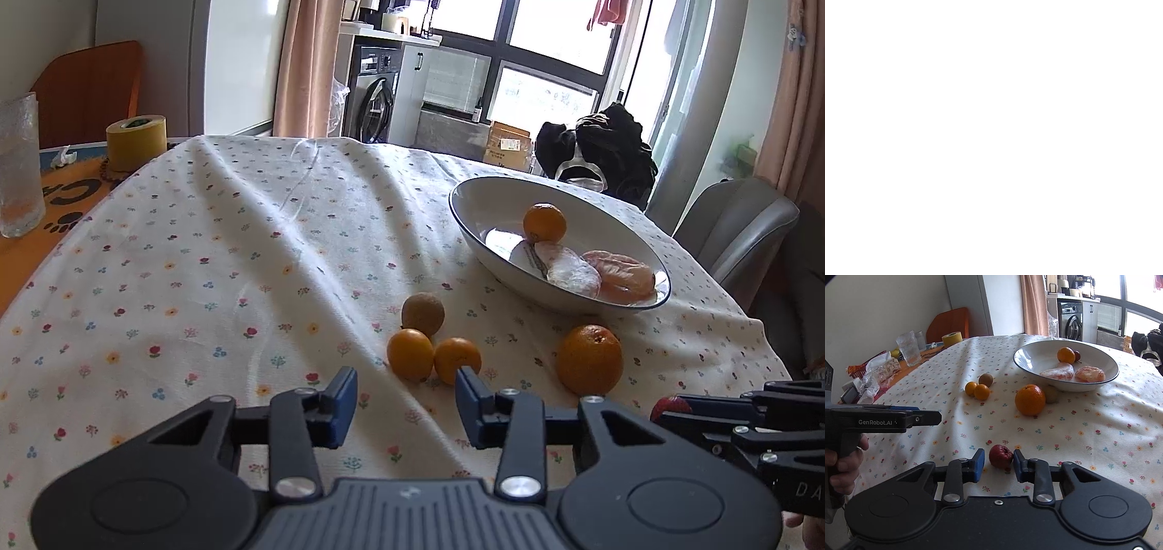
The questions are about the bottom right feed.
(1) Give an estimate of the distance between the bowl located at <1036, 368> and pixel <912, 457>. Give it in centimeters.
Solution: Roughly 27.0 cm.
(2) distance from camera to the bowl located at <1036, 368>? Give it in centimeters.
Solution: Roughly 30.0 cm.
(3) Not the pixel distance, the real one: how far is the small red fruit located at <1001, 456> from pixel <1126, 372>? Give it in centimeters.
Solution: Roughly 35.0 cm.
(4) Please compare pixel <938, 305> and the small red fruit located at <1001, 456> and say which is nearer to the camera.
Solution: The small red fruit located at <1001, 456>.
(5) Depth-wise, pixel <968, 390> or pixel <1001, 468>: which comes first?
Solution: Pixel <1001, 468>.
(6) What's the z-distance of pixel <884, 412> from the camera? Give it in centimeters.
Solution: Roughly 12.1 cm.
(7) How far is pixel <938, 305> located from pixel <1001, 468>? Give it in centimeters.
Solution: Roughly 148.4 cm.
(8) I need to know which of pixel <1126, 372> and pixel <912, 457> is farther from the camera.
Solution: Pixel <1126, 372>.
